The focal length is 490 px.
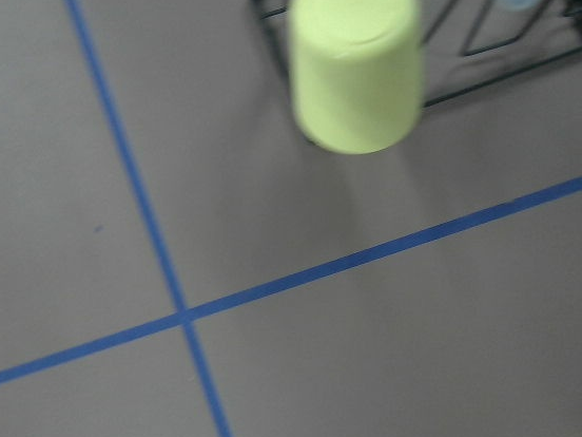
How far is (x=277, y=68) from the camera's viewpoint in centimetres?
39.0

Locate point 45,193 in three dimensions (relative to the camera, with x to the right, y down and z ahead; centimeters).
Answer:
(-20.5, -2.1, 40.4)

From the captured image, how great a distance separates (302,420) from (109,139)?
0.900 ft

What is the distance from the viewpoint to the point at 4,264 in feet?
1.33

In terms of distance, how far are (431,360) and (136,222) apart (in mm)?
257

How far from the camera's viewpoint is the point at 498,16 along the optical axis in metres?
0.38

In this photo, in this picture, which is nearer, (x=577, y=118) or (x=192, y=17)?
(x=577, y=118)

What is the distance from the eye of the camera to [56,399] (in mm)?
397

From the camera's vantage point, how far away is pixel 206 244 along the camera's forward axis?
1.282 ft

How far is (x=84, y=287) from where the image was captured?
39.8 cm

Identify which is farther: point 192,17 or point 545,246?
point 192,17

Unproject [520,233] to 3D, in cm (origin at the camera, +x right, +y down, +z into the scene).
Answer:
(17.2, 1.2, 37.1)

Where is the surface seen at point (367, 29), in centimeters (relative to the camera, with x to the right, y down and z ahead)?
(3.4, -8.5, 22.5)

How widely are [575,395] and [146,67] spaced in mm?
418

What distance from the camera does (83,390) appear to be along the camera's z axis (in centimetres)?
39.5

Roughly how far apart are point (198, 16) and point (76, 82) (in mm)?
116

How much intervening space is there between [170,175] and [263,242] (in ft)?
0.30

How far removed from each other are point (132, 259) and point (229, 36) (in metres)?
0.20

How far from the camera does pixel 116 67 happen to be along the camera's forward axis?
40.3 centimetres

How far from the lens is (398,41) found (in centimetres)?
22.7
